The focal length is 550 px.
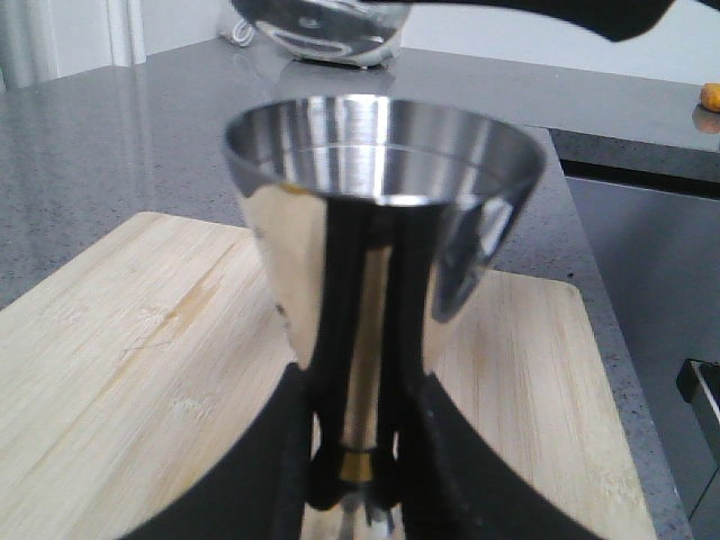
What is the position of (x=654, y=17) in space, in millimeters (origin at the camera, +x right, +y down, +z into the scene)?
(64, -50, 122)

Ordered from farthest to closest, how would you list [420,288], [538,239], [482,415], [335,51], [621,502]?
1. [538,239]
2. [482,415]
3. [621,502]
4. [335,51]
5. [420,288]

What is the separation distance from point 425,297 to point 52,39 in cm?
77.6

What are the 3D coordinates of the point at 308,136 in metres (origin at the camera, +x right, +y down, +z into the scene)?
(-0.010, -0.021, 0.106)

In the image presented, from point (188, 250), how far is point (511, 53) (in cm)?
109.6

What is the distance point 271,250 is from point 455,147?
49mm

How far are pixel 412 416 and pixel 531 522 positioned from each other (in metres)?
0.030

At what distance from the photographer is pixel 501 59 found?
124.0 centimetres

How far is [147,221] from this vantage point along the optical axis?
13.75 inches

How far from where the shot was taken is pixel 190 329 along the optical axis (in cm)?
25.7

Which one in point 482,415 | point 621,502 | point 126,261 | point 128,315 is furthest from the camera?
point 126,261

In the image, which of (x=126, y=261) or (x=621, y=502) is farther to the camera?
(x=126, y=261)

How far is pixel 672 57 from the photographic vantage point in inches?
45.61

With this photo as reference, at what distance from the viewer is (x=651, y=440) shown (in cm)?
25.0

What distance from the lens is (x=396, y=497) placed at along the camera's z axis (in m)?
0.071

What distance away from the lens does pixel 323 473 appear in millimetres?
76

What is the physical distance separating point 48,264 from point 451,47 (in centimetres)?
109.6

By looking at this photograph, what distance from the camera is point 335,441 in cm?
8.4

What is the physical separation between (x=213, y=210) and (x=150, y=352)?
19.0 centimetres

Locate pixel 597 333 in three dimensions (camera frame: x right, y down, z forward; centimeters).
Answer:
(13.6, 5.0, 32.1)

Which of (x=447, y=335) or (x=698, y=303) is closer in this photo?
(x=447, y=335)

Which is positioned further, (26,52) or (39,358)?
(26,52)

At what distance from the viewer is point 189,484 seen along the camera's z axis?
0.186 meters
